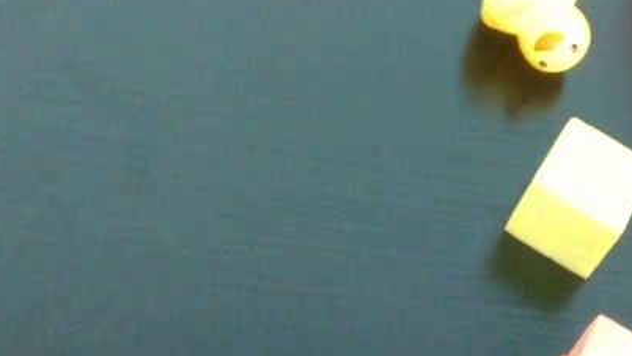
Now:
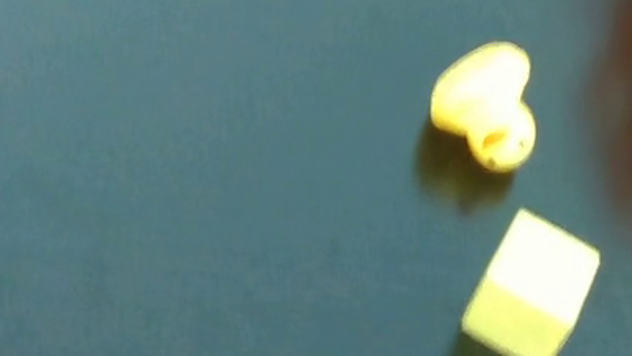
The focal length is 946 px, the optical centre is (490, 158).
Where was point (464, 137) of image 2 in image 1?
[515, 38]
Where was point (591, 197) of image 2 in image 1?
out of view
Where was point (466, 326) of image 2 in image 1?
[510, 229]
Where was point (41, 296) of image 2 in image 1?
[83, 178]
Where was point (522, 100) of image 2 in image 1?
[577, 4]
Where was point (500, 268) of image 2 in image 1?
[548, 170]
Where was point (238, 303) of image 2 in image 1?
[279, 194]
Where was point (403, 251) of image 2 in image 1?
[448, 152]
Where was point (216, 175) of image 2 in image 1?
[259, 66]
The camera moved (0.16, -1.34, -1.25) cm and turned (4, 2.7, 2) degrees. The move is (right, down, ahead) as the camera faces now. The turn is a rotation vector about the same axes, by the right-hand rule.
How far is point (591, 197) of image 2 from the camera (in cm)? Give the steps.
Same point in image 1: out of view, so can't triangulate
Estimated depth ≈ 43.8 cm
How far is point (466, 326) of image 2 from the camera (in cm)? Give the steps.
Same point in image 1: (510, 229)
Lens distortion: small
Corrected for the turn = (510, 229) rotated by (-4, -2.7, -2) degrees = (469, 296)
Disparity in y = 296 - 326 = -30 px
Pixels from centre = 296 - 158 = 138 px
Depth = (focal length * move down - pixels from centre * move ahead) / disparity = (946 * (-1.34) - 138 * (-1.25)) / (-30) = (-1267.64 - (-172.5)) / (-30) = -1095.14 / (-30) = 36.5 cm
